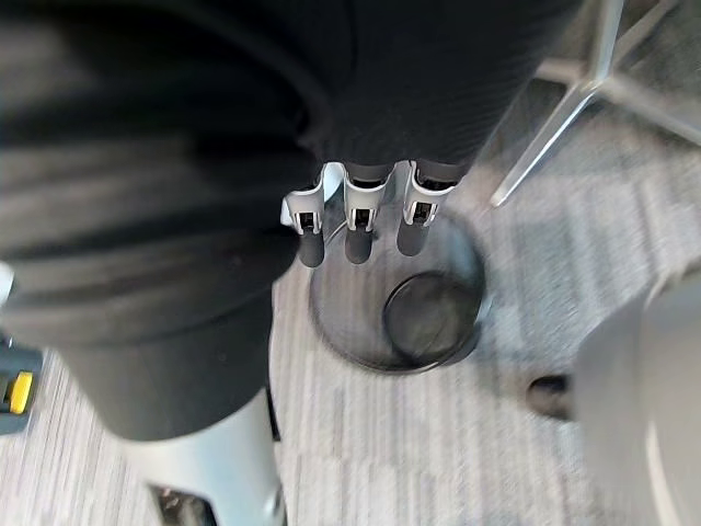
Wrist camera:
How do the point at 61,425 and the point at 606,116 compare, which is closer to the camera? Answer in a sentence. Pretty sure it's the point at 606,116.
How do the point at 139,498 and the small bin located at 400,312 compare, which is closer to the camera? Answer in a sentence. Pretty sure it's the small bin located at 400,312.
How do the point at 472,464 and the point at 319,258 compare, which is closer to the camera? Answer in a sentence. Pretty sure it's the point at 319,258.
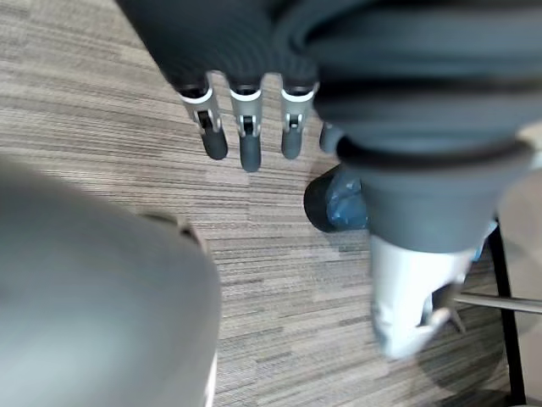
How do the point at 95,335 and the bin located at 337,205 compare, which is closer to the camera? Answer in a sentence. Pretty sure it's the point at 95,335.
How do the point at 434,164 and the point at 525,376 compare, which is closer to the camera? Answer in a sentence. Pretty sure it's the point at 434,164.
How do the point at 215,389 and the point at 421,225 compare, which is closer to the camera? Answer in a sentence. Pretty sure it's the point at 421,225.
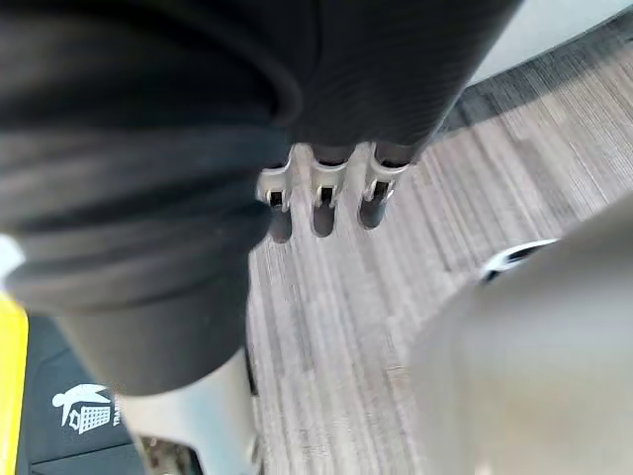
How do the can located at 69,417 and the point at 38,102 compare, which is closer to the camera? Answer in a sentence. Pretty sure it's the point at 38,102.
